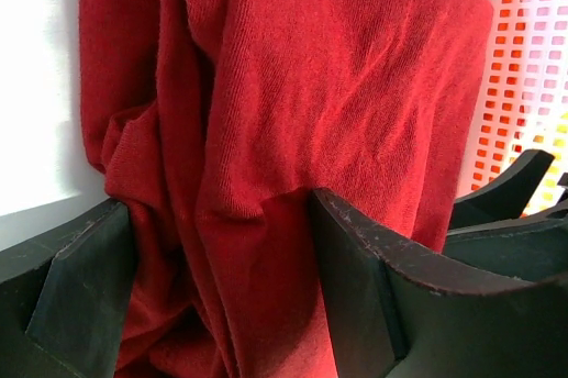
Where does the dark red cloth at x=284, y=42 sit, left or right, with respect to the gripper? Right.
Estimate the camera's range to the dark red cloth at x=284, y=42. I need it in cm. ~11 cm.
